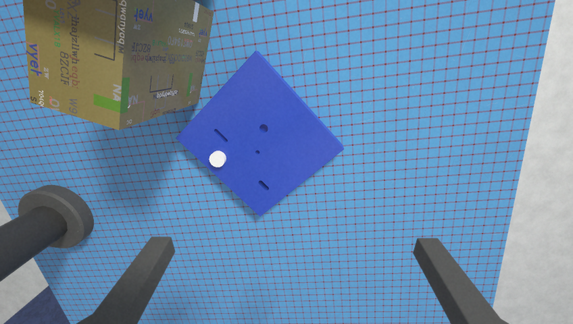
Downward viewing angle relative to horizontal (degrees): 69
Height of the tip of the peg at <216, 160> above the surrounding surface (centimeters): 0.7
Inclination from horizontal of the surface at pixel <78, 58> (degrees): 0
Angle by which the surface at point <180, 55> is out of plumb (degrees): 0
